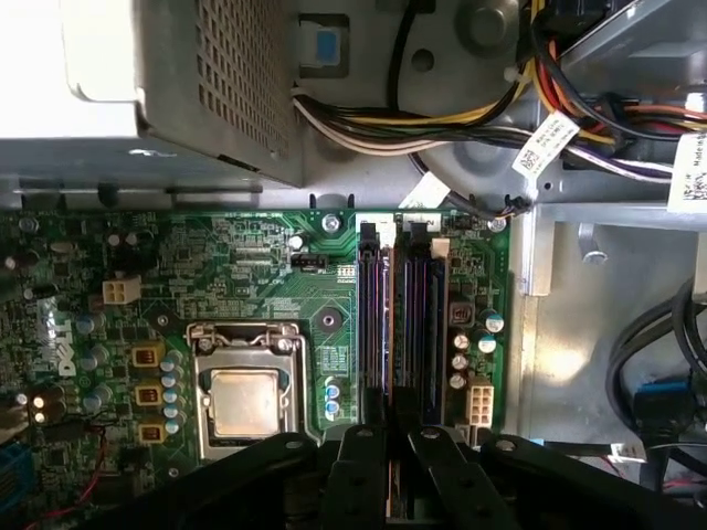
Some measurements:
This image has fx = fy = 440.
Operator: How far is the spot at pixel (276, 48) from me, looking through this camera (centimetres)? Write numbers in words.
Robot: Thirteen centimetres.
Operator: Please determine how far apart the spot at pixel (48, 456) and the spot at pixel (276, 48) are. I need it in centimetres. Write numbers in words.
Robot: Twenty-one centimetres.
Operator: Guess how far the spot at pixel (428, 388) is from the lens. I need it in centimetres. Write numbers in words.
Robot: Nineteen centimetres.
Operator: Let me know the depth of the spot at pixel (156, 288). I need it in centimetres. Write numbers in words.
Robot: Nineteen centimetres.
